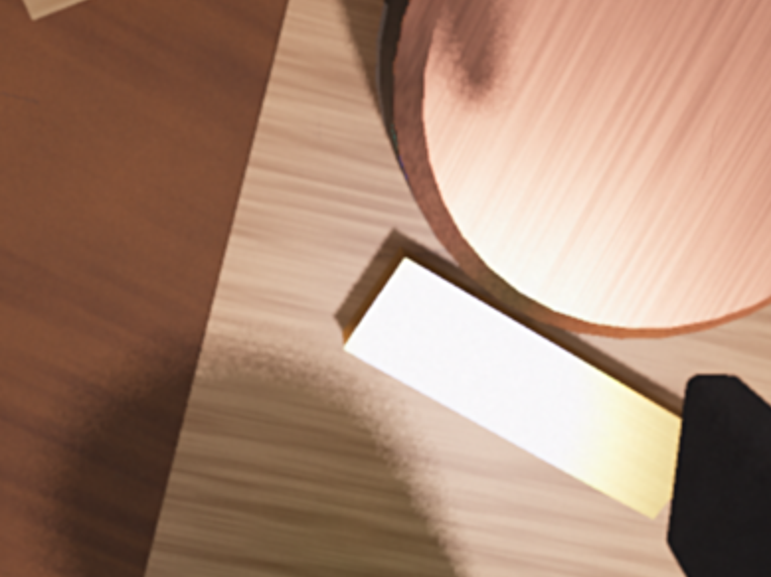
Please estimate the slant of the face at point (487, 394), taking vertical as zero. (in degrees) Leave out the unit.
90
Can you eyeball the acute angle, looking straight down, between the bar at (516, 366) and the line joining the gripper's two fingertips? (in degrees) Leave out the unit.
31
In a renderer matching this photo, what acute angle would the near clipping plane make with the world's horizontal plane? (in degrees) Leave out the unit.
23
